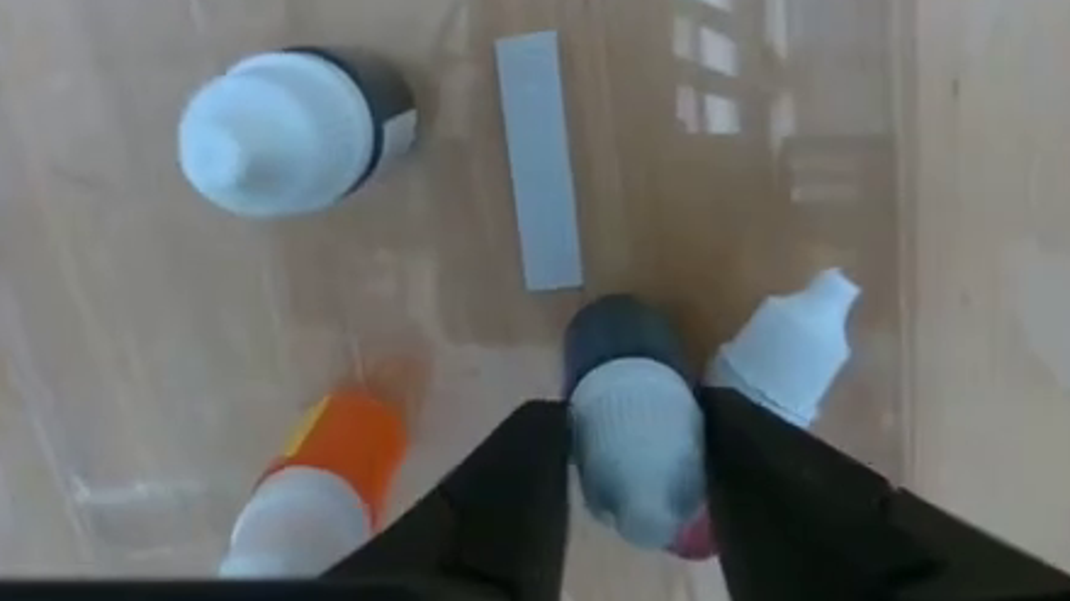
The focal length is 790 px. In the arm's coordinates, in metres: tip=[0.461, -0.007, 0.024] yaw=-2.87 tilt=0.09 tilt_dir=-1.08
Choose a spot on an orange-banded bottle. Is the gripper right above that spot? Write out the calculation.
Orange-banded bottle: pixel (310, 519)
Spot straight below the gripper: (635, 416)
Gap right in the picture ≈ -0.042 m
Gap up in the picture ≈ -0.009 m
Picture right, in the arm's axes = (cos(yaw), sin(yaw)) = (cos(-2.87), sin(-2.87)) = (-0.963, -0.268)
Picture up, in the arm's axes = (-sin(yaw), cos(yaw)) = (0.268, -0.963)
Move = gap right · picture right + gap up · picture up = -0.042 · (-0.963, -0.268) + (-0.009) · (0.268, -0.963) = (0.038, 0.020) m
New position = tip + move = (0.461, -0.007) + (0.038, 0.020) = (0.499, 0.013) m
Distance to move = √(0.038² + 0.020²) = 0.043 m
Lined up (within 0.02 m)? 0.043 ≥ 0.02, so no
